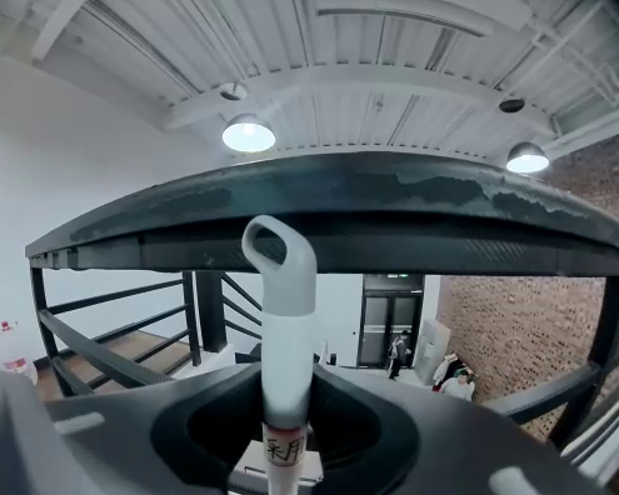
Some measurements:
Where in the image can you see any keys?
Can't see any keys.
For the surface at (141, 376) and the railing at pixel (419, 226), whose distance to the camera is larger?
surface at (141, 376)
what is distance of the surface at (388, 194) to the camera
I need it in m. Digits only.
0.104
